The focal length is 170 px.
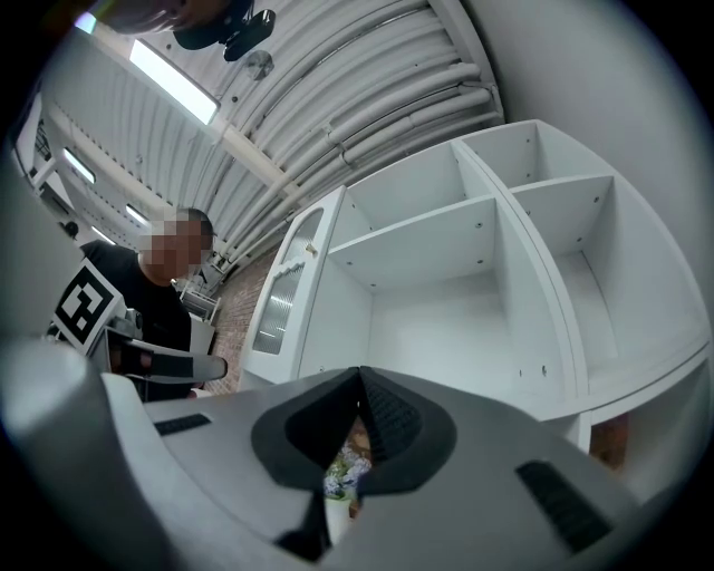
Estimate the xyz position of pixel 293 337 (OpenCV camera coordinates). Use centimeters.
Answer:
(-13.5, 10.4, 32.0)

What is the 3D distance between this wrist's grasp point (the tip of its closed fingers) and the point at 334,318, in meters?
0.307

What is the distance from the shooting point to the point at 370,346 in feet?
1.663

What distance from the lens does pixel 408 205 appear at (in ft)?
1.957

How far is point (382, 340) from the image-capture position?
49.6 cm

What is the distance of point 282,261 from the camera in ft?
1.877

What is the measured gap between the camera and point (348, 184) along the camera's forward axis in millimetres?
1184

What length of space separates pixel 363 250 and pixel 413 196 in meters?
0.344

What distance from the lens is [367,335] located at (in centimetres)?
51.4

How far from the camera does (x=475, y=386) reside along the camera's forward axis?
0.307 m

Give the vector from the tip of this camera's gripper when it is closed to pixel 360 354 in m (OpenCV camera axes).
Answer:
(0.007, 0.143, 0.359)

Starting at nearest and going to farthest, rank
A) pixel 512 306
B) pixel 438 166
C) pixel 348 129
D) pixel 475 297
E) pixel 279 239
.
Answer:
pixel 512 306 < pixel 475 297 < pixel 438 166 < pixel 348 129 < pixel 279 239

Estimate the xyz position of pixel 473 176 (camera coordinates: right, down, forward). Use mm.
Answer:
(265, -258, 314)

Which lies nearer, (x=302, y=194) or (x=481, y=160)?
(x=481, y=160)

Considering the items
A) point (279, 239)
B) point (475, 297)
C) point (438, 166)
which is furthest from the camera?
point (279, 239)

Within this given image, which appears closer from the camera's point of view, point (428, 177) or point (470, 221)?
point (470, 221)

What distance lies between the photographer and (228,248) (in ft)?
6.751

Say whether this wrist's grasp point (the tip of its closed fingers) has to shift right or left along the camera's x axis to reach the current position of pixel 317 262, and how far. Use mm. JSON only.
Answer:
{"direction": "left", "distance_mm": 98}

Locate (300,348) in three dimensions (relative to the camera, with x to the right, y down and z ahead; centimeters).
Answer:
(-11.8, 12.3, 31.0)

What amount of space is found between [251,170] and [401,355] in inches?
74.85

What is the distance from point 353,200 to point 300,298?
0.444 metres

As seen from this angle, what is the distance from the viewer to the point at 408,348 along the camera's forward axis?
1.443 feet

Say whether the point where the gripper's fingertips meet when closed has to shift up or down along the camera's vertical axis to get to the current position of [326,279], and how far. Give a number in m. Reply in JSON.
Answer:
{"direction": "up", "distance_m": 0.069}

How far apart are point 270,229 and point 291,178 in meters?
0.730

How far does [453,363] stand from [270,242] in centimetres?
214.5

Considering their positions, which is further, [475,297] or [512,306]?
[475,297]

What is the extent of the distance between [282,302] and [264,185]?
1.875 meters
